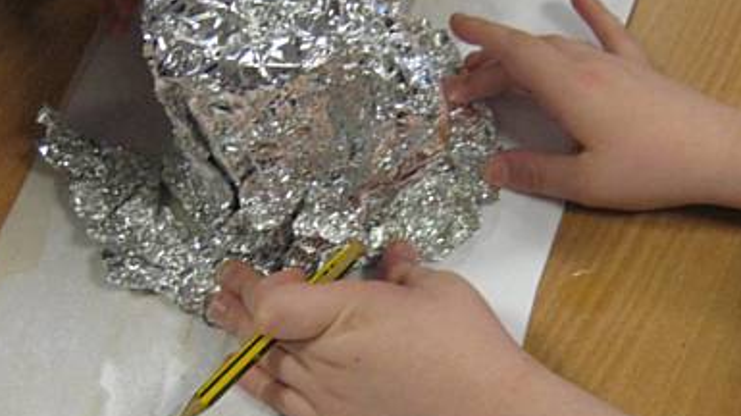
The crumpled aluminium foil at (278, 110) lies at a distance from the white paper under foil at (153, 357) of about 109 mm.
In camera coordinates, the yellow pencil at (260, 341) has a depth of 610 mm.
The range from the camera to the white paper under foil at (153, 357) is 641 mm.
The estimated depth of the crumpled aluminium foil at (278, 110) from the camera is 591 mm.
